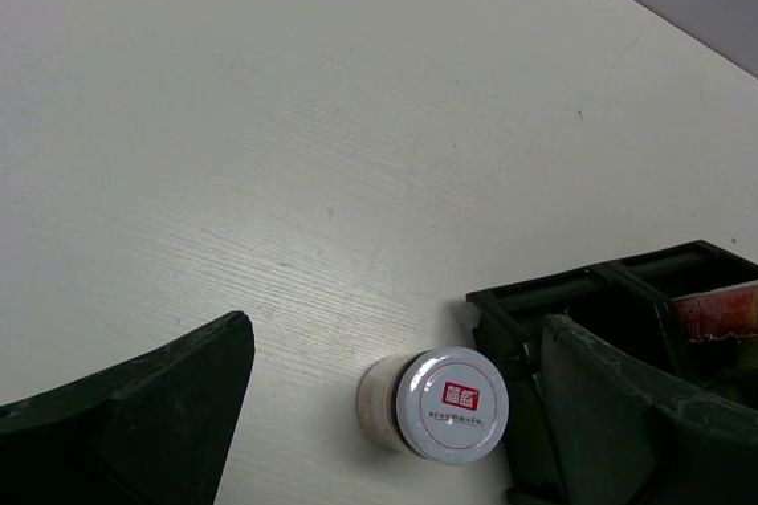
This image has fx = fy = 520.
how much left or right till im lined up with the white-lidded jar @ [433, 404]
0.6 inches right

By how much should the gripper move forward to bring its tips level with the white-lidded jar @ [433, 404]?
1.3 inches

